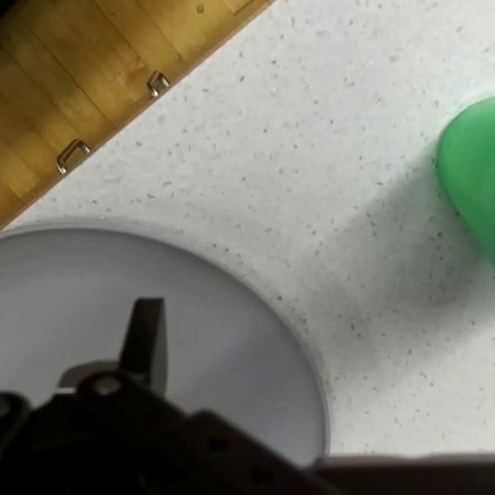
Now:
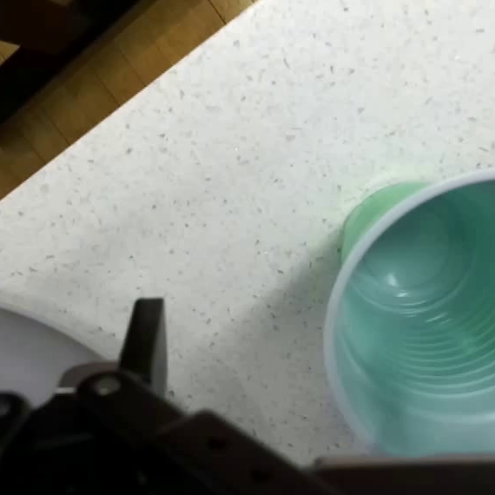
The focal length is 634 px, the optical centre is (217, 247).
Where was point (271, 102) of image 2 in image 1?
[376, 26]
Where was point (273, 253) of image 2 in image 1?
[375, 166]
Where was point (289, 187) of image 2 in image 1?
[391, 105]
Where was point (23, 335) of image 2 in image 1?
[148, 256]
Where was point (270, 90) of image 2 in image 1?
[376, 14]
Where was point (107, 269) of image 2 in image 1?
[221, 191]
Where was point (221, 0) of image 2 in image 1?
out of view
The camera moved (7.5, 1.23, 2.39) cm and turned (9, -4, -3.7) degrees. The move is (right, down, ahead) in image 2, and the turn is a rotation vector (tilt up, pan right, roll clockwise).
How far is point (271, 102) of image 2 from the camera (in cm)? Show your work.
Same point in image 1: (376, 26)
Lens distortion: small
Corrected for the turn = (376, 26) rotated by (-9, 4, 3.7) degrees = (427, 141)
Parallax in x = 427 - 271 = 156 px
Pixels from centre = 427 - 217 = 210 px
Depth = (focal length × move right - pixels from centre × move ahead) / parallax = (634 × 7.5 - 210 × 2.39) / 156 = (4755 - 501.9) / 156 = 4253.1 / 156 = 27.3 cm
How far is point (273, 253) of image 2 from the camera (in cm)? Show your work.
Same point in image 1: (375, 166)
Lens distortion: small
Corrected for the turn = (375, 166) rotated by (-9, 4, 3.7) degrees = (424, 277)
Parallax in x = 424 - 273 = 151 px
Pixels from centre = 424 - 217 = 207 px
Depth = (focal length × move right - pixels from centre × move ahead) / parallax = (634 × 7.5 - 207 × 2.39) / 151 = (4755 - 494.73) / 151 = 4260.27 / 151 = 28.2 cm
